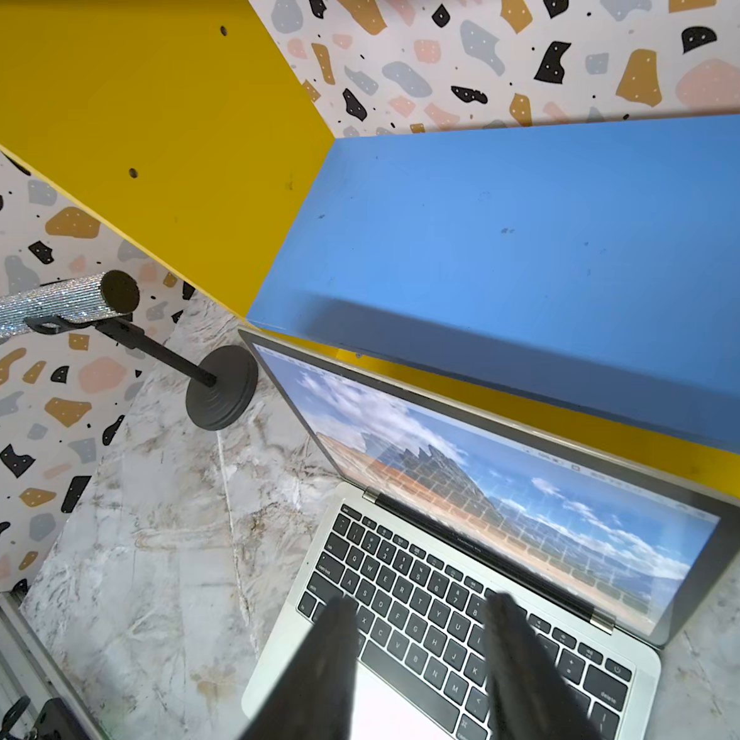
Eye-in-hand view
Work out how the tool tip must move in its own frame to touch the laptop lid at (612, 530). Right by 9.0 centimetres; down by 6.5 centimetres; forward by 8.9 centimetres
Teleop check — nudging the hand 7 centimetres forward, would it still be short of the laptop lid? Yes
